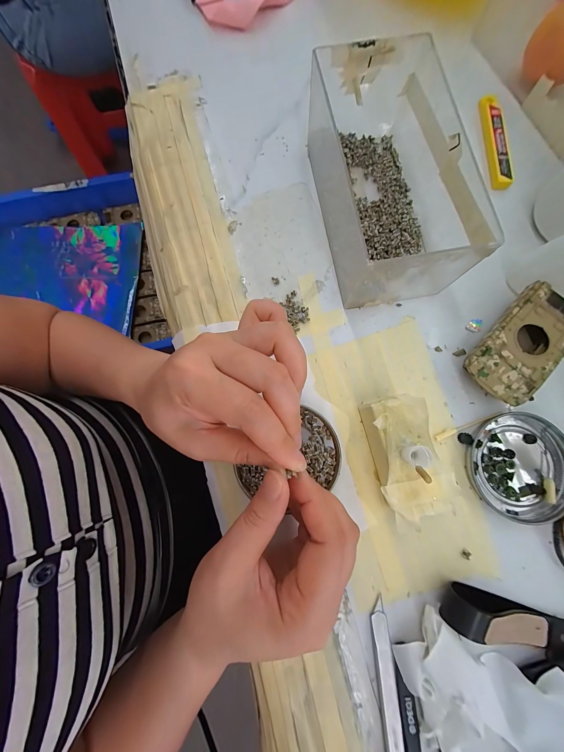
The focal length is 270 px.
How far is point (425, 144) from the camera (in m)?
0.184
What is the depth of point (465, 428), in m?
0.211
